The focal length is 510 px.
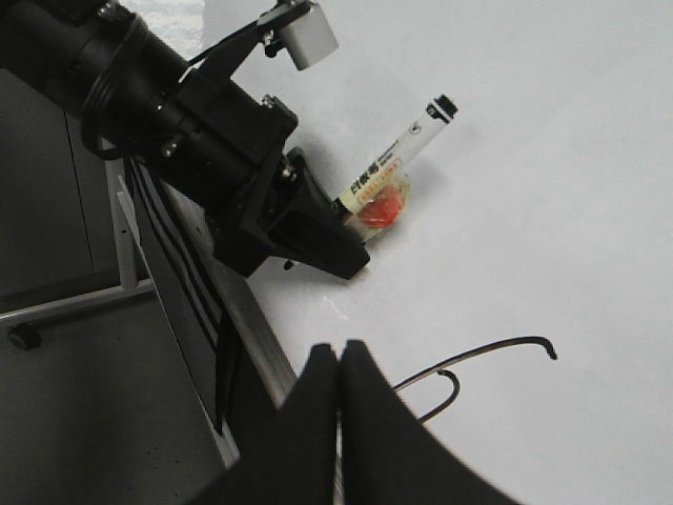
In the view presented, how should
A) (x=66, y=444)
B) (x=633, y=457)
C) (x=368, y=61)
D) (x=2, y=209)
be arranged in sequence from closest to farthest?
(x=633, y=457) < (x=368, y=61) < (x=2, y=209) < (x=66, y=444)

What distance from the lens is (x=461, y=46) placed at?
13.69 inches

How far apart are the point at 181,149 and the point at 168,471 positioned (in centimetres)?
100.0

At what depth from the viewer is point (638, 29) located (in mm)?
295

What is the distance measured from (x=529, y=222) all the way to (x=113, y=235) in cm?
106.6

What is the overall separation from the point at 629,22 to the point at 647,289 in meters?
0.160

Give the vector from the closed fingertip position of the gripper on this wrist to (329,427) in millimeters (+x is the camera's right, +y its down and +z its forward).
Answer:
(-2, -4, -39)

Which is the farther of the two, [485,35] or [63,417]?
[63,417]

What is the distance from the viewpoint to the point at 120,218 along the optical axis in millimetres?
1083

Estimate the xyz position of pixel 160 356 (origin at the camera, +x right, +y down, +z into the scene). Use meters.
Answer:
(-0.427, 0.271, 1.224)

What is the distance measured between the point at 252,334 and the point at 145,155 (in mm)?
133

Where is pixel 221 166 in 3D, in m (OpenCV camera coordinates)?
(-0.062, -0.039, 0.266)

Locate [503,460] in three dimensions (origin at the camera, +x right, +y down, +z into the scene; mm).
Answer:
(77, 104, 246)

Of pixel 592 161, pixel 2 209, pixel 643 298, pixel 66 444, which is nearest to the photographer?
pixel 643 298

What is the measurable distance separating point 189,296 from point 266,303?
0.296 m

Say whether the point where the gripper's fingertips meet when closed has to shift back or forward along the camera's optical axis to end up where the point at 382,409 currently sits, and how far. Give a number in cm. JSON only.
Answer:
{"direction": "back", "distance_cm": 3.5}

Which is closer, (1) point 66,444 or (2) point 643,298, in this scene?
(2) point 643,298

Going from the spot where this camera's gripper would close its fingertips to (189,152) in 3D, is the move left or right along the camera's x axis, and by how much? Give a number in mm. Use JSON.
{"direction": "left", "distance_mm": 77}

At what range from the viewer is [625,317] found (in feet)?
0.802

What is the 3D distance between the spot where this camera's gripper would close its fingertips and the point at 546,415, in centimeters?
16.7

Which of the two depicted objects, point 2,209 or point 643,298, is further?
point 2,209

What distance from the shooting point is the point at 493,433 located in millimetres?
252

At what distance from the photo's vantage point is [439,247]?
30.1 cm

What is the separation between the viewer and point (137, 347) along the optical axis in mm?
1236

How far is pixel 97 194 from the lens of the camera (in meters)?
1.058

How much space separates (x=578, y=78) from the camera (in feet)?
0.986

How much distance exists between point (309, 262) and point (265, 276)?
3.7 centimetres
